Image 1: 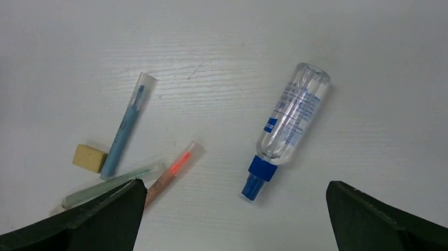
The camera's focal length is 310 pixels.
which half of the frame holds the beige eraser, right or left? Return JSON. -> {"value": "left"}
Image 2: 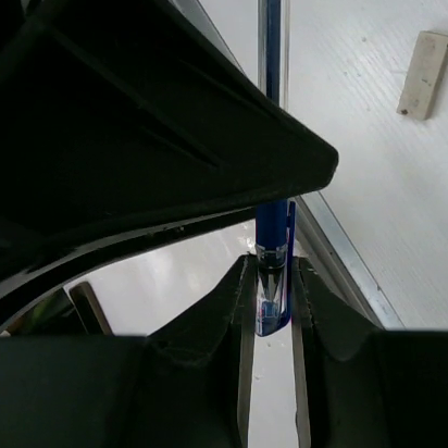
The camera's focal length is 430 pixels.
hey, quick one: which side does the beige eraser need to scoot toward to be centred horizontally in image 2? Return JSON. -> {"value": "left"}
